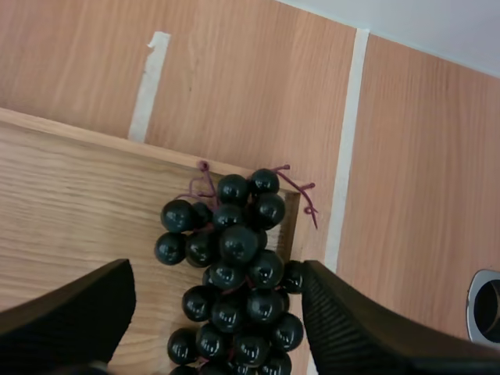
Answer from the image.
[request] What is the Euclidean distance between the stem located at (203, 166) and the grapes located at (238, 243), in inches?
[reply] 2.6
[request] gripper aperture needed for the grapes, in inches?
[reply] 0.8
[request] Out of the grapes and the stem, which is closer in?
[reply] grapes
